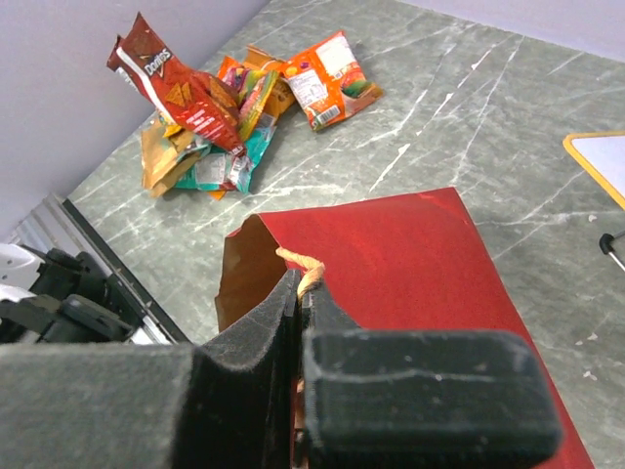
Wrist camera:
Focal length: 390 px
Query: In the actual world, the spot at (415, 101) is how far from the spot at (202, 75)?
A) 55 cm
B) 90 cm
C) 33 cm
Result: C)
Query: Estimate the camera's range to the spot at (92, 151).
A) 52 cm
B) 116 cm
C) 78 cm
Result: C)
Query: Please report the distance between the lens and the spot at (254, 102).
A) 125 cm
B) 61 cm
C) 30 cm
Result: B)
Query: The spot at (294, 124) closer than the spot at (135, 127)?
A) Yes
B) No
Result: A)
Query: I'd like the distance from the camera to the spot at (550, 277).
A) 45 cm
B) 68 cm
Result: A)
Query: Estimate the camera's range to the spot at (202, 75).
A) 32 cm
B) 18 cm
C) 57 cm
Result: C)
